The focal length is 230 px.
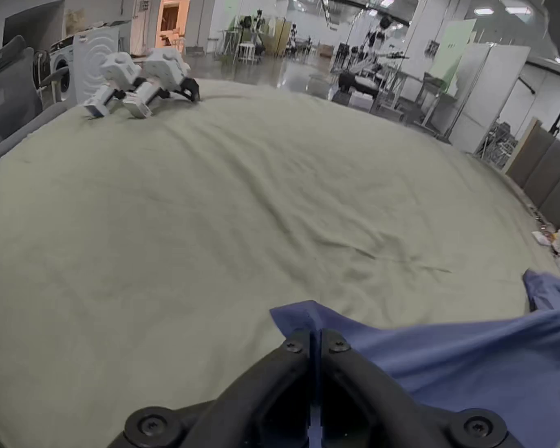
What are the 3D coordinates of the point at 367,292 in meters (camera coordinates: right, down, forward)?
(0.097, 0.077, 0.239)

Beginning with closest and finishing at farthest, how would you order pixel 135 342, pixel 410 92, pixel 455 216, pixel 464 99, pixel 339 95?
pixel 135 342, pixel 455 216, pixel 464 99, pixel 339 95, pixel 410 92

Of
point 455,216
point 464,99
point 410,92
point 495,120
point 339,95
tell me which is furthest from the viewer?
point 410,92

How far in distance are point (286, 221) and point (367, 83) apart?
13.019ft

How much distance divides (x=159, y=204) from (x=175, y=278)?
4.81 inches

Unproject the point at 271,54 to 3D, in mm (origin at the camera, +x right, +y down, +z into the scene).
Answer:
(-450, -5146, 5850)

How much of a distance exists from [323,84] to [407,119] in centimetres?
173.0

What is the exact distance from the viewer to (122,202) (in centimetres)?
28.5

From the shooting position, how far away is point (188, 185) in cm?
32.8

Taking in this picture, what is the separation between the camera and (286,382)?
0.070 metres

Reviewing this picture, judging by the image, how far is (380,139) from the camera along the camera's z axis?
24.34 inches

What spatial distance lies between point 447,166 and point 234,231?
2.331ft

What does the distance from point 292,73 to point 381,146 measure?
15.378ft

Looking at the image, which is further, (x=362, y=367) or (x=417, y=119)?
(x=417, y=119)

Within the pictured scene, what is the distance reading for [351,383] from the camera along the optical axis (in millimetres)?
63

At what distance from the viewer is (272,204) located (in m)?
0.321

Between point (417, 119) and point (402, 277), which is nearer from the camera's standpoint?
point (402, 277)

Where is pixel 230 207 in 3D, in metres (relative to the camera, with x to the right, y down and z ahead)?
(-0.067, -0.023, 0.306)

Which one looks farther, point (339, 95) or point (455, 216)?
point (339, 95)

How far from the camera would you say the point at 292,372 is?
0.241 ft

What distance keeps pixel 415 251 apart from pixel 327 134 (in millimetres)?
384

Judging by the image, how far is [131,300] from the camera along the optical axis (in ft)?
0.633

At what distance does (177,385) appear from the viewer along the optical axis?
0.488 ft
